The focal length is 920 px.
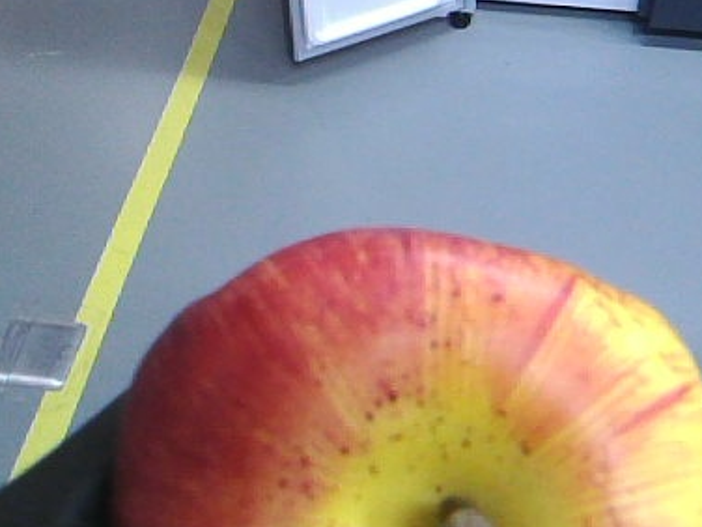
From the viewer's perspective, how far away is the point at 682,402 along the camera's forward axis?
3.67 inches

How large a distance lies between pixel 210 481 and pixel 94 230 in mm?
1584

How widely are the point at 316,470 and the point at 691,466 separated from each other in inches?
1.45

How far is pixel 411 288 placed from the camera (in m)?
0.09

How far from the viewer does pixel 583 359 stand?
92mm

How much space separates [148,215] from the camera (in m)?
1.63

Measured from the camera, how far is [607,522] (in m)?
0.09

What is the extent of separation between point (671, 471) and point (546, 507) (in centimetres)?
1.3

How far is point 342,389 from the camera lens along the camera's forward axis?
9.1 centimetres

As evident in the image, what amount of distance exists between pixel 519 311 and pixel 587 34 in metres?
1.91

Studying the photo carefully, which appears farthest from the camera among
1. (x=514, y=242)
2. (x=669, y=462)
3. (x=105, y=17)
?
(x=105, y=17)

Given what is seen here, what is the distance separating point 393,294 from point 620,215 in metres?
1.56

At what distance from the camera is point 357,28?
1.77m

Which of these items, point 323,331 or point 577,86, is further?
point 577,86

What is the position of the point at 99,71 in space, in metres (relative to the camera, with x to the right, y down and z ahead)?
(-0.494, -0.380, 1.864)

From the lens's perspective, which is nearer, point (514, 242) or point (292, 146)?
point (514, 242)

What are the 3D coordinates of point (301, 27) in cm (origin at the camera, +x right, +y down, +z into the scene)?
(-9.2, -44.1, 171.5)

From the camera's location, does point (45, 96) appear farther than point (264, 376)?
Yes

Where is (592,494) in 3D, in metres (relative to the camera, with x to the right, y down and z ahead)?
(0.023, 0.022, 0.089)

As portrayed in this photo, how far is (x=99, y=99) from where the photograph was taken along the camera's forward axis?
71.47 inches

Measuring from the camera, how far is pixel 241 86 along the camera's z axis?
1.82 meters

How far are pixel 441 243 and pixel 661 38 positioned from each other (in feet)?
6.33

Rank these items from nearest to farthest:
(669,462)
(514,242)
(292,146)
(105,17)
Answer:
(669,462) < (514,242) < (292,146) < (105,17)
